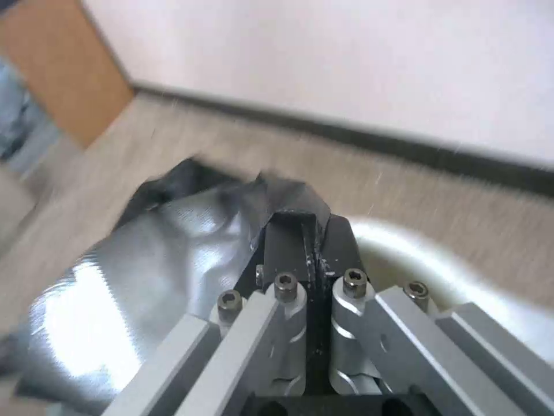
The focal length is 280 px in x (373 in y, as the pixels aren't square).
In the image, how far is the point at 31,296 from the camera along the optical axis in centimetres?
86.8
